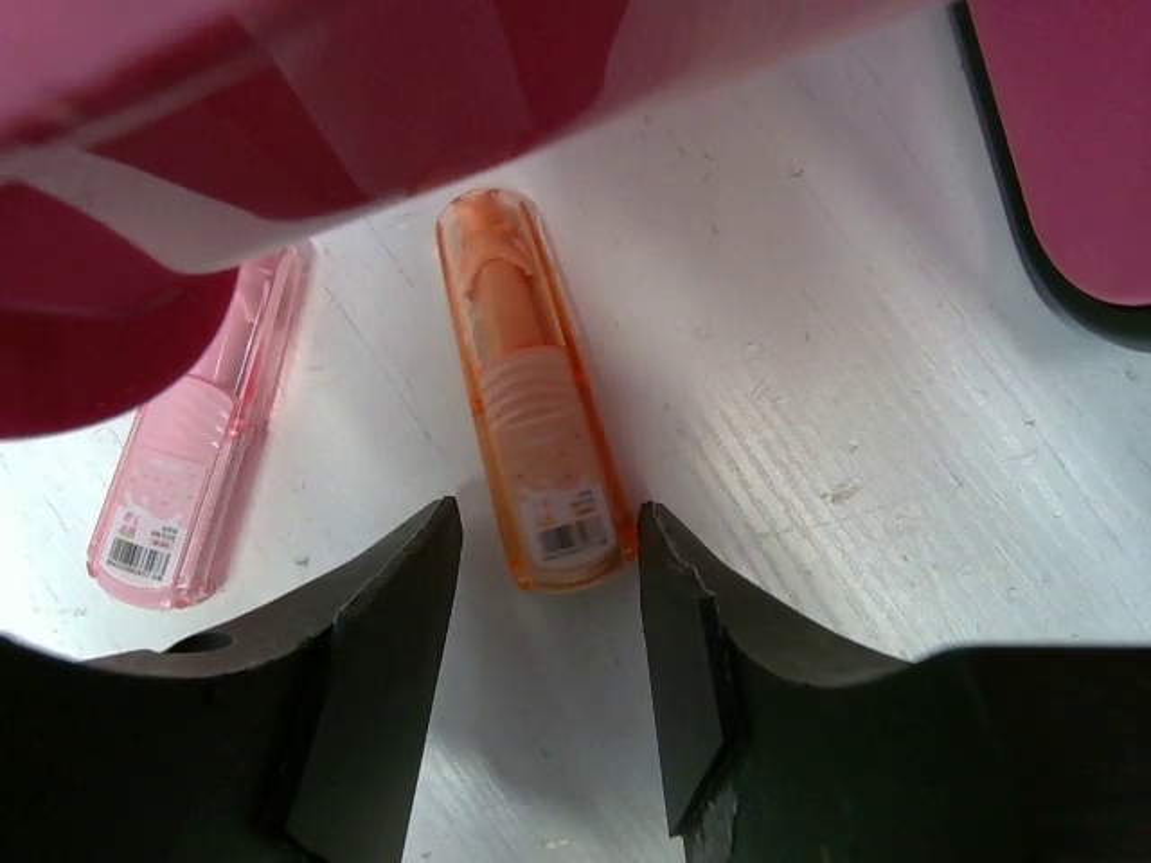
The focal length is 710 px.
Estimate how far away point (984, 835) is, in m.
0.032
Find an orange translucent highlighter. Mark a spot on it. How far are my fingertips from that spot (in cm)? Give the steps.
Where the fingertips would meet: at (546, 520), depth: about 14.9 cm
Orange translucent highlighter: at (518, 360), depth: about 14.0 cm
Ahead = object depth - fingertip depth = 14.0 - 14.9 = -0.9 cm
Right of the fingertips: about -0.5 cm
Down from the fingertips: about -3.3 cm
Total distance = sqrt(ahead^2 + right^2 + down^2) = sqrt((-0.9)^2 + (-0.5)^2 + (-3.3)^2) = 3.5 cm
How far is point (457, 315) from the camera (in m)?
0.145
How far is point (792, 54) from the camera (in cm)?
13.6
